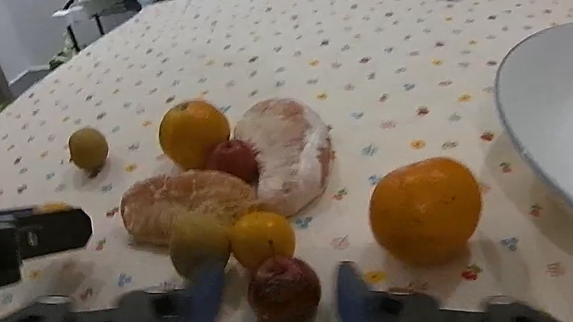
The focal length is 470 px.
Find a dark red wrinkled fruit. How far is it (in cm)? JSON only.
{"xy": [283, 293], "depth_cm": 15.6}
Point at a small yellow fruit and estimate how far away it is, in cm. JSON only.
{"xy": [259, 237], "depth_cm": 17.6}
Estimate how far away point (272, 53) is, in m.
0.362
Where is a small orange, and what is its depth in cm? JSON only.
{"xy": [427, 206], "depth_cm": 15.6}
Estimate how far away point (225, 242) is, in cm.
18.1
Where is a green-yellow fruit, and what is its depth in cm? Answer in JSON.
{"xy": [199, 240], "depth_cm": 17.9}
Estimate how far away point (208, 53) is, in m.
0.390
